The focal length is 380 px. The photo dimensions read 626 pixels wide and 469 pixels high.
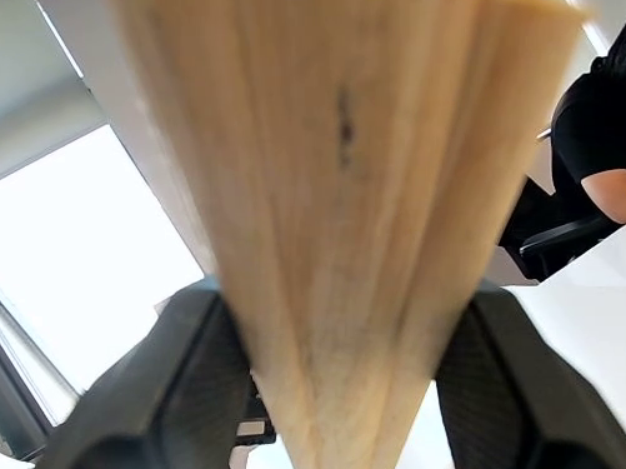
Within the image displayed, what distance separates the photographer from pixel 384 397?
86 millimetres

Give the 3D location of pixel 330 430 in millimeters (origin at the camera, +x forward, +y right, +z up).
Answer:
(98, 5, -53)

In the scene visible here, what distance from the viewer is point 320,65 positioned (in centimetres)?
4.8

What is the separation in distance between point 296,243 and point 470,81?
0.03 m

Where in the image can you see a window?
(50, 258)

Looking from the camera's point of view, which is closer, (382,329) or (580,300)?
(382,329)

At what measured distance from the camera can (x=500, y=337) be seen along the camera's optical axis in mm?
61

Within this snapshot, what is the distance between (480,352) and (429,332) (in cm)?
1.1

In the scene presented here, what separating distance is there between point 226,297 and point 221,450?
30mm

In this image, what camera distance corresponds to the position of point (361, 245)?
0.199 feet

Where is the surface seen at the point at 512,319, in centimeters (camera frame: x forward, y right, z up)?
(6.4, 3.5, -1.5)

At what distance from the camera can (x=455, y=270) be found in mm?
63

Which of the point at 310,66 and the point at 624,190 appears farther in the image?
the point at 624,190

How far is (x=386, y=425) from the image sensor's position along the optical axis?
96mm

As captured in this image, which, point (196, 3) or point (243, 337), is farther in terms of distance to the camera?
point (243, 337)

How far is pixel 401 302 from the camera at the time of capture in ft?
0.22

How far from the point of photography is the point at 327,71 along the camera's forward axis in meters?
0.05
